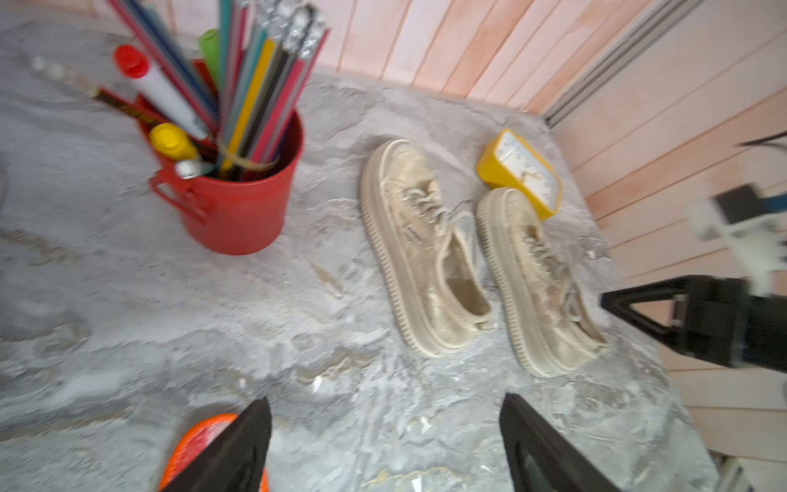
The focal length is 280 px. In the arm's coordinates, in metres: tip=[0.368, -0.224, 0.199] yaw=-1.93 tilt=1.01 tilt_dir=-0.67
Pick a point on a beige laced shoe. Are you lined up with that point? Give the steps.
Beige laced shoe: pixel (441, 306)
Spot straight below the gripper: (297, 405)
Gap right in the image ≈ 0.109 m
Gap up in the image ≈ 0.076 m
Image right, in the arm's axes = (cos(yaw), sin(yaw)) = (cos(-1.93), sin(-1.93)) = (-0.352, -0.936)
Image up, in the arm's axes = (-sin(yaw), cos(yaw)) = (0.936, -0.352)
Move = gap right × image right + gap up × image up = 0.109 × (-0.352, -0.936) + 0.076 × (0.936, -0.352) = (0.033, -0.129) m
Goal = tip + move = (0.368, -0.224) + (0.033, -0.129) = (0.401, -0.353) m
Length of the move = √(0.033² + (-0.129)²) = 0.133 m
Lined up (within 0.02 m)? 0.133 ≥ 0.02, so no
